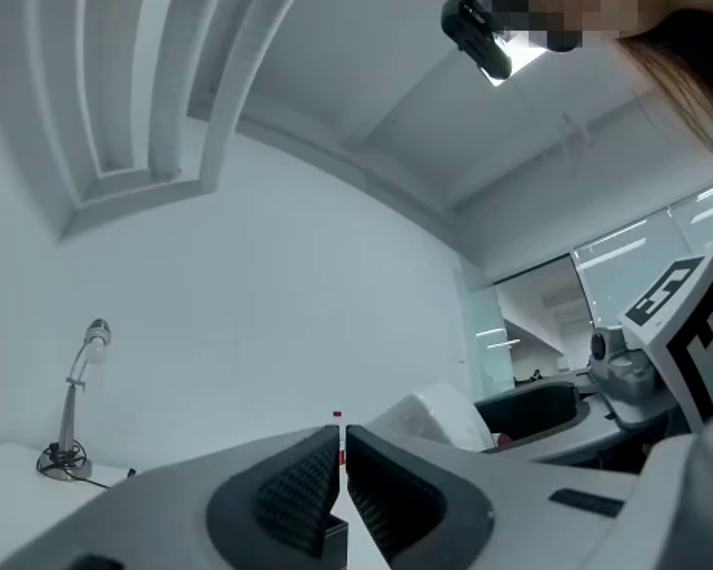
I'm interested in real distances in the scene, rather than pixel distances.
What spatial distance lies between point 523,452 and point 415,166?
114.10 inches

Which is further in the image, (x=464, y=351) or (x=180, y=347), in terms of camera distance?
(x=464, y=351)

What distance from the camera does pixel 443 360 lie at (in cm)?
151.4

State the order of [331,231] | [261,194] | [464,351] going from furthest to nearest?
[464,351], [331,231], [261,194]

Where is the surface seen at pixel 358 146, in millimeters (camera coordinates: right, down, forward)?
(35, -1333, 2101)

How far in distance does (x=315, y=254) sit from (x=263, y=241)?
271 millimetres

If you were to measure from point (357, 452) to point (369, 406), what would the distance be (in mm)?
1062

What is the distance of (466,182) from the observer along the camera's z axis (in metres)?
2.654

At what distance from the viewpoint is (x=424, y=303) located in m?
1.609

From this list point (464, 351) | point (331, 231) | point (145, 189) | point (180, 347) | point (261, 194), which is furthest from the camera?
point (464, 351)

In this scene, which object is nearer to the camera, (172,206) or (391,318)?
(172,206)

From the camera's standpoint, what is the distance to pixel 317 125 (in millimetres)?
1895

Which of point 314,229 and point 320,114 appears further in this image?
point 320,114

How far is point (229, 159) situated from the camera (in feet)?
3.493

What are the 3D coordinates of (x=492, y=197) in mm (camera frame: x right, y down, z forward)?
(1687, -1117, 2651)

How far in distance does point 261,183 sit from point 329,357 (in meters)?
0.952

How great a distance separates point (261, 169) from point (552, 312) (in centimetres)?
663.9

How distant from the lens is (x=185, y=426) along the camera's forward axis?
54.9 centimetres

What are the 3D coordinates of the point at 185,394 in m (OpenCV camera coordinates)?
(-0.562, 0.347, 0.592)

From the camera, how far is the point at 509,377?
6.632 ft

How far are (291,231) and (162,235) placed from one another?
58.3 cm

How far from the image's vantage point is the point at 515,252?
2345 millimetres

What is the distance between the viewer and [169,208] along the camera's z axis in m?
0.788
